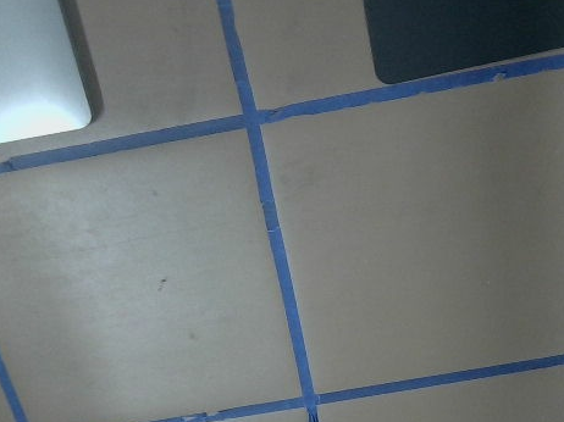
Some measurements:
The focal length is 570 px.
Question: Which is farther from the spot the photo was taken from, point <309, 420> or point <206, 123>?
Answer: Point <309, 420>

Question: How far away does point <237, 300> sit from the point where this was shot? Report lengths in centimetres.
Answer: 45.5 centimeters

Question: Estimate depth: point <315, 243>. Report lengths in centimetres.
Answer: 43.8 centimeters

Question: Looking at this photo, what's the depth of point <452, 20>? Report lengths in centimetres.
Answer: 38.5 centimeters

